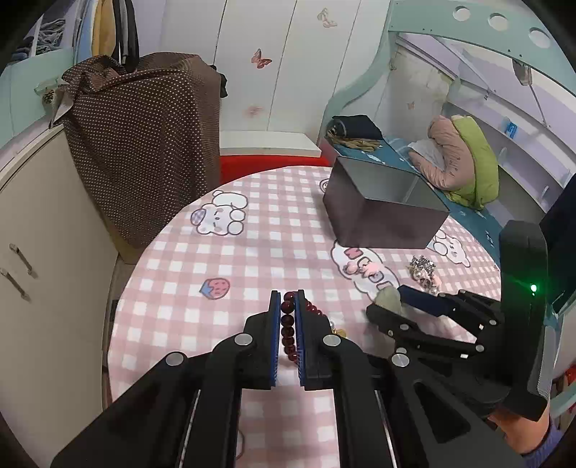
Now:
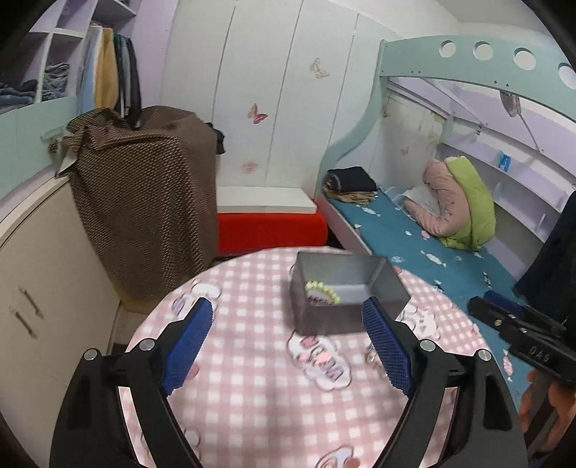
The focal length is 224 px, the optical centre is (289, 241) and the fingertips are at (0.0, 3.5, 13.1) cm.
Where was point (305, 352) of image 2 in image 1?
[352, 262]
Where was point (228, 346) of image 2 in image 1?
[263, 255]
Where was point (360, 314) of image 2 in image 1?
[402, 227]
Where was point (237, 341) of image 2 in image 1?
[273, 250]
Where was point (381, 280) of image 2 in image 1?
[414, 199]
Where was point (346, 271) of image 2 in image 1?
[384, 184]
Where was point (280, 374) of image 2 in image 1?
[328, 286]
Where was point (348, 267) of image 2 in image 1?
[385, 180]
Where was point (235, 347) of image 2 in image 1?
[272, 257]
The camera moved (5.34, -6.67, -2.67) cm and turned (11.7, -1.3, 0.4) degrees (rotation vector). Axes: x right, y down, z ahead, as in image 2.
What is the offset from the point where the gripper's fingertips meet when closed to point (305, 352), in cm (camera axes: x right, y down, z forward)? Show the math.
Same point in image 1: (352, 262)
Lens distortion: small
Corrected for the turn = (352, 262) rotated by (-11.7, 1.3, -0.4) degrees = (361, 310)
Shift in x = 361 - 305 = 56 px
Pixels from centre = 361 - 289 = 72 px
Depth = (focal length * move right - pixels from centre * move ahead) / shift = (224 * 5.34 - 72 * (-2.67)) / 56 = (1196.16 - (-192.24)) / 56 = 1388.4 / 56 = 24.8 cm
Right of the camera ~ 1.9 cm
Down from the camera ~ 13.5 cm
From the fingertips = (right, down, depth) - fingertips = (1.9, 13.5, 24.8) - (0.0, 3.5, 13.1) = (1.9, 10.0, 11.7) cm
Would the fingertips close on that exact spot? no
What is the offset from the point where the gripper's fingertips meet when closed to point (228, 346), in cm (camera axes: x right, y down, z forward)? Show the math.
Same point in image 1: (263, 255)
Lens distortion: too large to triangulate
Estimated depth ~ 24.1 cm
Right of the camera ~ -7.4 cm
Down from the camera ~ 12.7 cm
From the fingertips = (right, down, depth) - fingertips = (-7.4, 12.7, 24.1) - (0.0, 3.5, 13.1) = (-7.4, 9.2, 11.0) cm
Would the fingertips close on that exact spot? no
